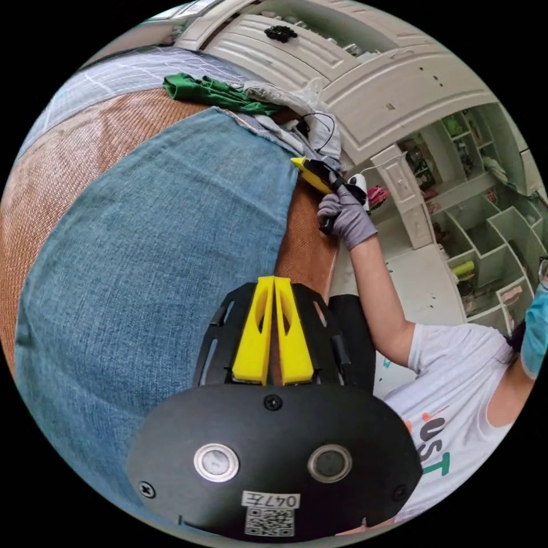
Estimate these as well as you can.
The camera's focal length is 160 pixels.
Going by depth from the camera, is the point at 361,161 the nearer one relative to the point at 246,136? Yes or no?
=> No
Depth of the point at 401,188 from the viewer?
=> 44.9 in
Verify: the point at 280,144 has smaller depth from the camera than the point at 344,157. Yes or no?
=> Yes
